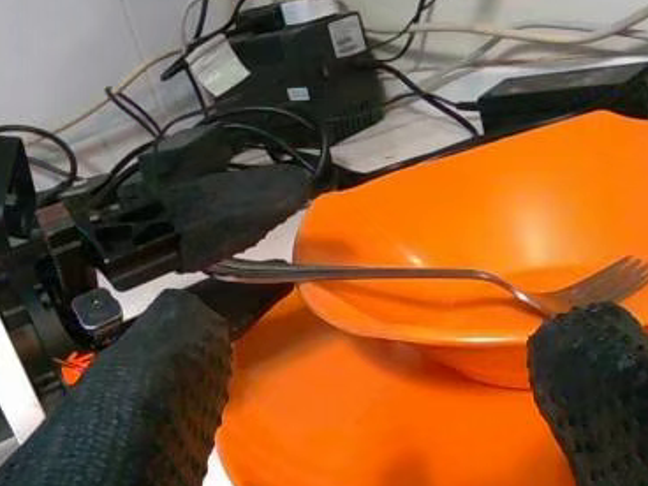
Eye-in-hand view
From where this photo was taken, how far away is the spot at (520, 176)? I need it in centimetres.
It's about 34.1 cm away.
Find the depth of the spot at (439, 243). I need it in centimetres.
33.4 cm from the camera.
Guess how far the spot at (184, 361) is from the lens. I need it in centimetres.
Looks like 8.3 cm.
How far off is the spot at (16, 11) from whoever took this picture? I need it in centimetres.
It's about 69.9 cm away.
Which is the more distant of the spot at (189, 46) and the spot at (469, 206)?
My answer is the spot at (189, 46).
Is the spot at (391, 94) less than 39 cm out from the lens? Yes or no?
No.
From the spot at (16, 11), how far is the spot at (391, 94)? I need it in centimetres.
Close to 37.5 cm.
